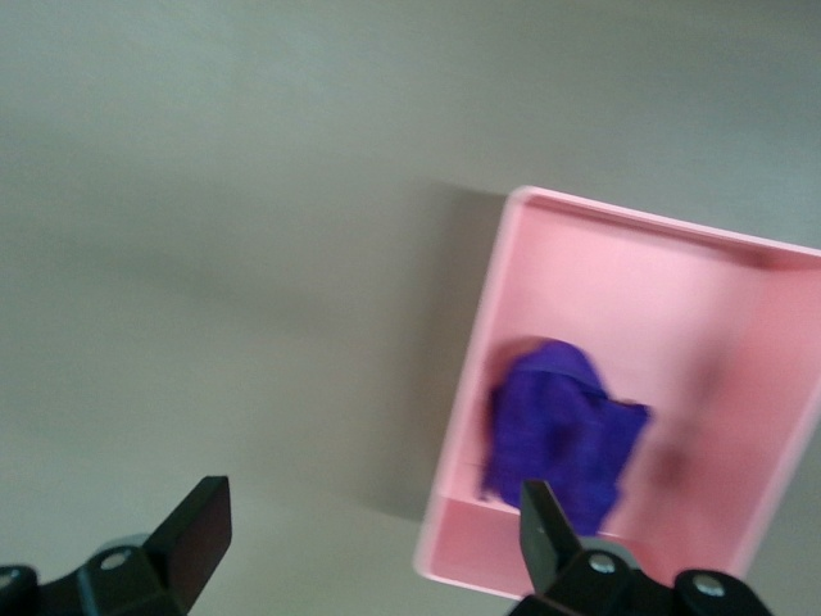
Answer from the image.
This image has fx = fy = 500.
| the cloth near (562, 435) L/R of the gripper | Right. |
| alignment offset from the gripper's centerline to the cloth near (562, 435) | Right 143mm; down 80mm. |
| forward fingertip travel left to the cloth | 258mm. |
